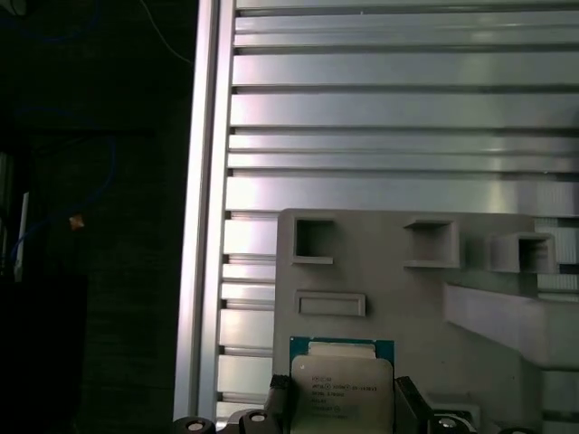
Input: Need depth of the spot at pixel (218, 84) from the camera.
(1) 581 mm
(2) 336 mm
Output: 2
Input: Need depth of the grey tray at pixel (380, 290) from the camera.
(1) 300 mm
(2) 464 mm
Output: 1
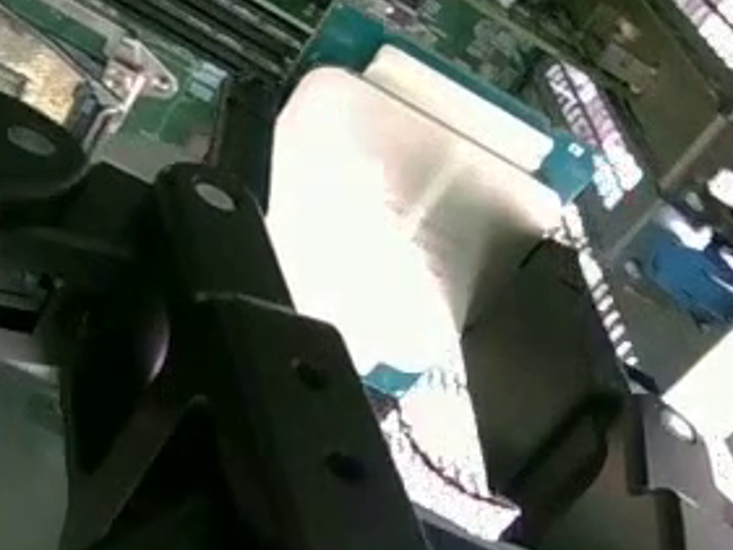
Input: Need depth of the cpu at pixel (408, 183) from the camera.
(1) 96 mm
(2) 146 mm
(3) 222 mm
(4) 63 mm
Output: 2
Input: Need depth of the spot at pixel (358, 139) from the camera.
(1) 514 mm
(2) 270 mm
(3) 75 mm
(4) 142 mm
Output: 4
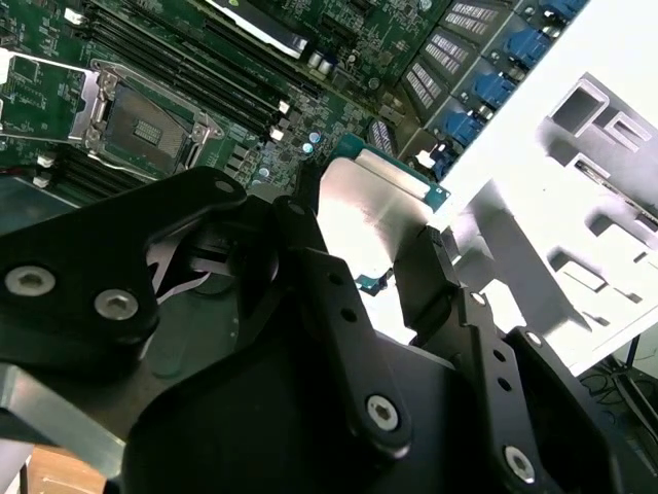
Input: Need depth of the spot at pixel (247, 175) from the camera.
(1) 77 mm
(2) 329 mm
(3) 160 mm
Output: 2
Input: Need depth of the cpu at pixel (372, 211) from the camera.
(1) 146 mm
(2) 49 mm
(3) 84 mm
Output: 1
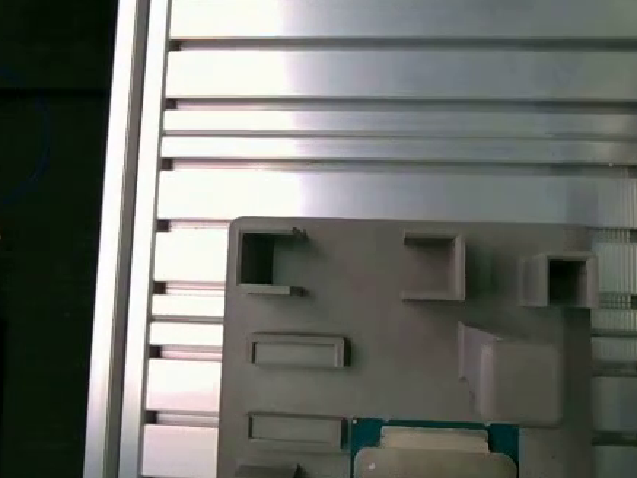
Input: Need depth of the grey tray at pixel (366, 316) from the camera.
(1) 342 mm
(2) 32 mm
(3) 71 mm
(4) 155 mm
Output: 1
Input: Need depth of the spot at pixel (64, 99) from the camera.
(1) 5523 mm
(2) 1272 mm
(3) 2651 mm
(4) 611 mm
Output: 2
